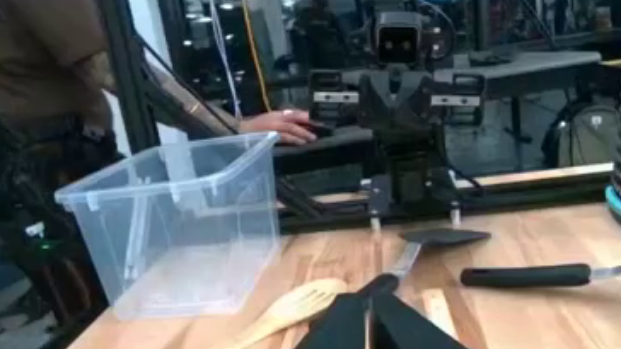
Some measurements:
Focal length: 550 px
Question: Going by depth from the camera, is pixel [144, 283] the nearer one relative to pixel [265, 29]? Yes or no?
Answer: Yes

Question: Where along the depth axis is pixel [394, 4], counting from the camera?
Answer: Roughly 63.2 cm

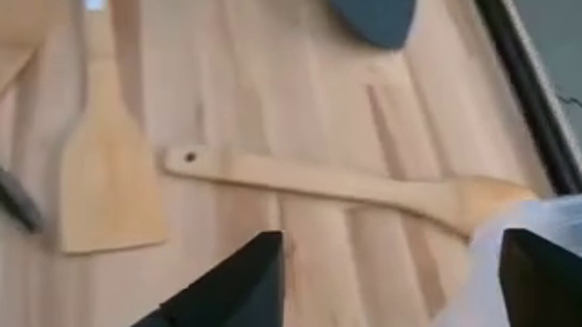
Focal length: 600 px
Question: Going by depth from the camera, is pixel [240, 253] the nearer one relative to pixel [74, 137]? Yes or no?
Answer: Yes

Question: Where along the depth axis is pixel [557, 19], counting from the camera?
Answer: Roughly 201.5 cm

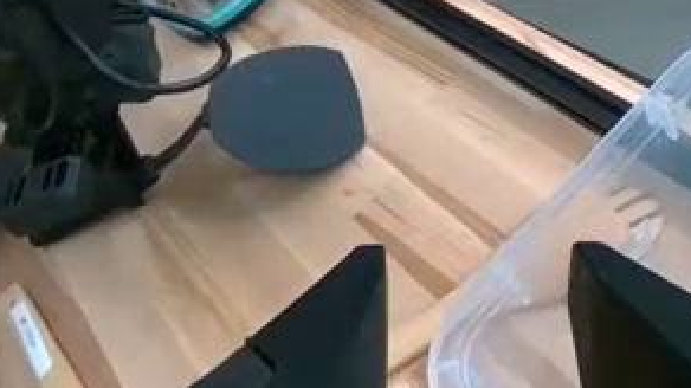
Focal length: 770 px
Question: Where along the depth axis is pixel [389, 178], counting from the camera?
Answer: Roughly 51.3 cm

